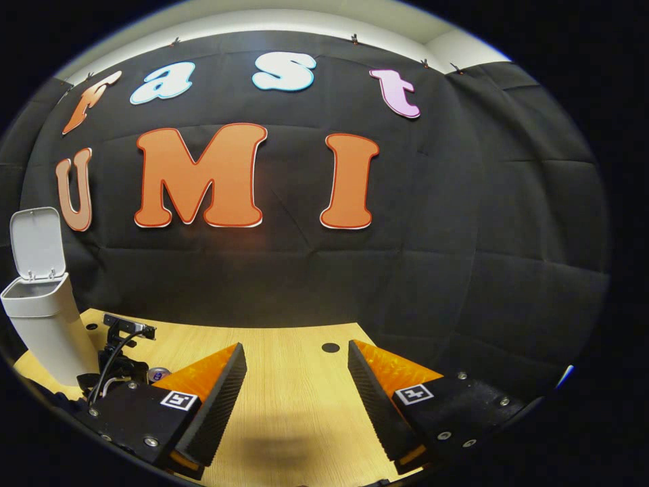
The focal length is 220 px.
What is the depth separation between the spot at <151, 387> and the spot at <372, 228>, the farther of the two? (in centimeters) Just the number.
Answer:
61.0
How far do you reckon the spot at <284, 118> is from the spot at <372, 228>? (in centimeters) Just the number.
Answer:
45.4
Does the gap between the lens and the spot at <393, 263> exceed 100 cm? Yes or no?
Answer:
No.
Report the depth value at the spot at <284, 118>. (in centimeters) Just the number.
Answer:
50.2
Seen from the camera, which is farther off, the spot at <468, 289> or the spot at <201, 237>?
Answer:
spot at <468, 289>
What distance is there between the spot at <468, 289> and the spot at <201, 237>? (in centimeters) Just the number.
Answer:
98.8
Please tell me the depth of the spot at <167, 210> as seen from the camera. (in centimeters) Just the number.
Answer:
45.4
